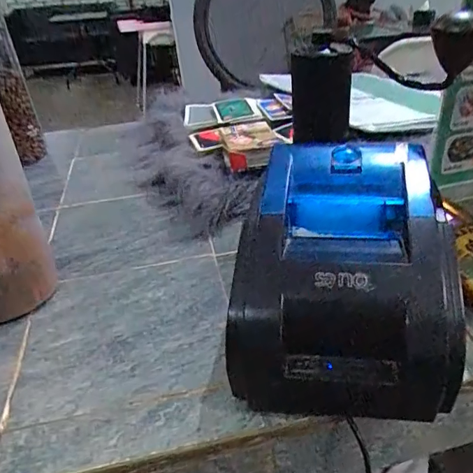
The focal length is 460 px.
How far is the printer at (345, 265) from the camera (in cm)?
28.4
